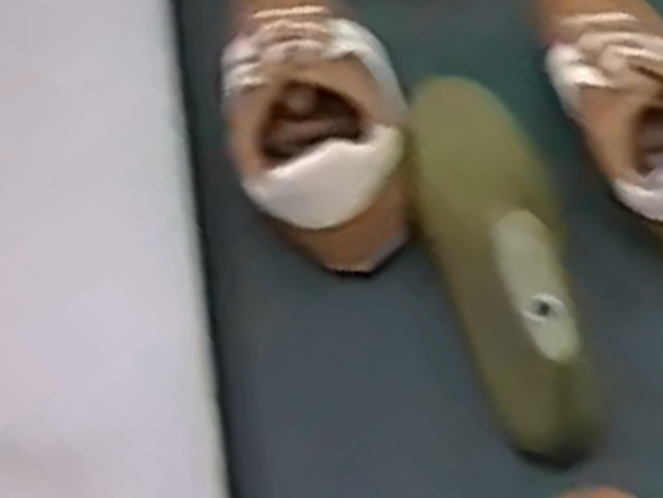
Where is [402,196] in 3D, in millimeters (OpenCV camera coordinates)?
(41, -31, 808)

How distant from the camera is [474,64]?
40.01 inches

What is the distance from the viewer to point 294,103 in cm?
85.8

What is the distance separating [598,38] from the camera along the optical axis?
2.848 ft

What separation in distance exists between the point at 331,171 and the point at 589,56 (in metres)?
0.191

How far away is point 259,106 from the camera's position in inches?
33.78

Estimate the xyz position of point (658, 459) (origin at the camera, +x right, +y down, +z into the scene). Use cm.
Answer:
(17.6, 11.4, 75.1)

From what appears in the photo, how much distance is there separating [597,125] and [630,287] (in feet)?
0.337

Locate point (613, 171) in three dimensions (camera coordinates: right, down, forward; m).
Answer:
(0.167, -0.046, 0.821)

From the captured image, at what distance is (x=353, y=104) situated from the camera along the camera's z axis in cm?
84.9

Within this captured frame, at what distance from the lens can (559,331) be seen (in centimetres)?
71.0

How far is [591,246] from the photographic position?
80.9cm

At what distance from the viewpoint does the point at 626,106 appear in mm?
823

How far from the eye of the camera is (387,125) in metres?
0.852
